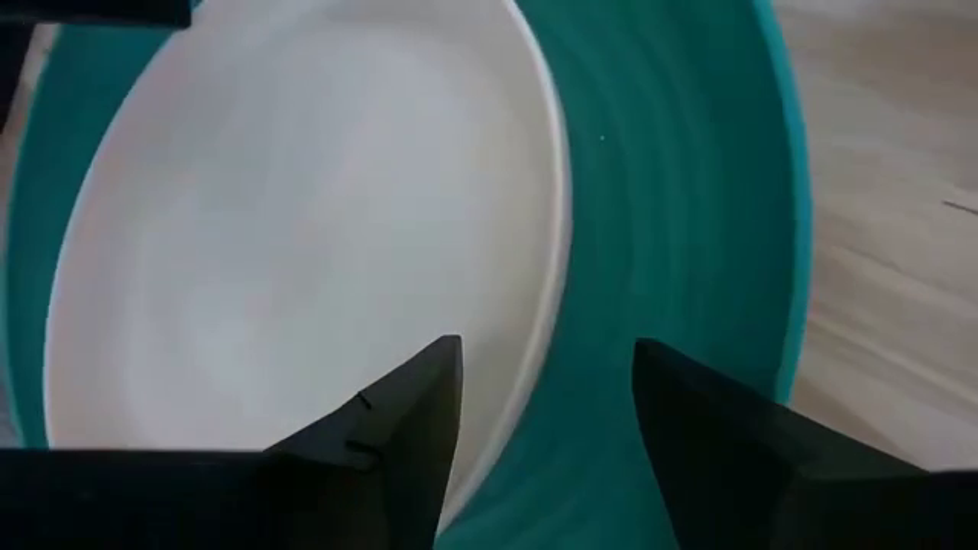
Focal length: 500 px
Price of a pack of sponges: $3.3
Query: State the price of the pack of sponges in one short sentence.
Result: The pack of sponges costs $3.3.
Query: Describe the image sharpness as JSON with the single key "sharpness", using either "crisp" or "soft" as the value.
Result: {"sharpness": "soft"}
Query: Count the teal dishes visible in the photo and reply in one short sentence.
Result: There is one teal dish.
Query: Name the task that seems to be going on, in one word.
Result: Stacking
Query: How far is the small white plate at pixel [307, 246] from the tool's pointing line, up or down, in the wrist camera image (centimeters)?
Result: up by 1.0 cm
Query: how far left-right is the small white plate at pixel [307, 246] relative to the hand
I need it in centimeters.
Result: left by 7.1 cm
